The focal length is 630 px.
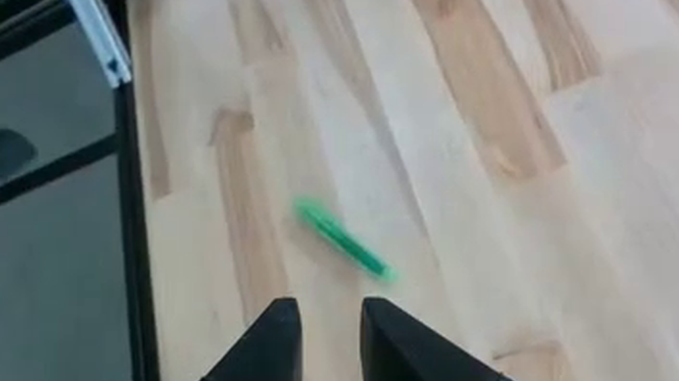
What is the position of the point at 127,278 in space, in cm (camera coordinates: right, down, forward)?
(-14.9, 6.1, 42.8)

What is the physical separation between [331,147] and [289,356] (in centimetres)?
34.6

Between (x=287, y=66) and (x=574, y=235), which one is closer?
(x=574, y=235)

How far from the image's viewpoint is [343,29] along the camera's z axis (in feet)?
1.549

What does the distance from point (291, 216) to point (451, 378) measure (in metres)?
0.334

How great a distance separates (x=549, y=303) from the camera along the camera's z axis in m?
0.335

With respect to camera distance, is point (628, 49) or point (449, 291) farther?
point (628, 49)

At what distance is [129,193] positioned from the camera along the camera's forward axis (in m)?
0.465

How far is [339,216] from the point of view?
398mm

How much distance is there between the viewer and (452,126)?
1.324 ft

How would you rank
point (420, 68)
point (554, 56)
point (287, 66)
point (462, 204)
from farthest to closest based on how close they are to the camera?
point (287, 66)
point (420, 68)
point (554, 56)
point (462, 204)

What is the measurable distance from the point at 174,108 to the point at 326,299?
0.213 metres

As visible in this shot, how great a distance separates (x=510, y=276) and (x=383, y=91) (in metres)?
0.155

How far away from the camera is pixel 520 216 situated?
362 millimetres

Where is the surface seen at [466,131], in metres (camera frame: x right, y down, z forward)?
(0.077, -0.036, 0.398)

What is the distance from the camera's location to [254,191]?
0.428m

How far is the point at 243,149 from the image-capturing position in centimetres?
44.9

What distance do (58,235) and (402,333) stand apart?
164.2 centimetres

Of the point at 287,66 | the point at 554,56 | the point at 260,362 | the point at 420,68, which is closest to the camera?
the point at 260,362

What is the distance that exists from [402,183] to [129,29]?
0.314m

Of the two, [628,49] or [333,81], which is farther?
[333,81]

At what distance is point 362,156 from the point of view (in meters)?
0.414

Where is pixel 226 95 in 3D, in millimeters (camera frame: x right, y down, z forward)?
(-87, -72, 479)
